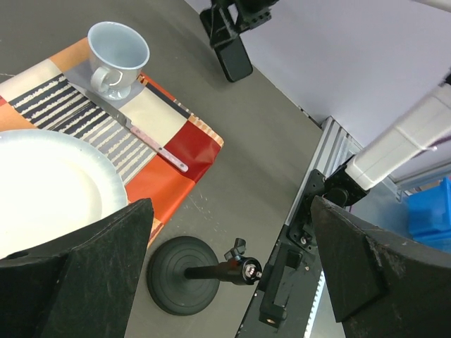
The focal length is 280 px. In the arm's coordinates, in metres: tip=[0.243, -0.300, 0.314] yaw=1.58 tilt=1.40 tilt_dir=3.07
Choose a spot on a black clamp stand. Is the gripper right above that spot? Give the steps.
Black clamp stand: at (185, 272)
Where the gripper would land: (132, 275)
Offset right in the image: about 0.072 m
Offset up in the image: about 0.007 m
Image right, in the arm's axes = (cos(yaw), sin(yaw)) = (cos(1.58), sin(1.58)) = (-0.009, 1.000)
Image up, in the arm's axes = (-sin(yaw), cos(yaw)) = (-1.000, -0.009)
Move = offset right * image right + offset up * image up = 0.072 * (-0.009, 1.000) + 0.007 * (-1.000, -0.009) = (-0.008, 0.072) m
Goal = tip + move = (0.243, -0.300) + (-0.008, 0.072) = (0.235, -0.228) m
Length of the move = sqrt((-0.008)^2 + 0.072^2) = 0.072 m
Lined up (within 0.02 m)? 0.072 >= 0.02, so no
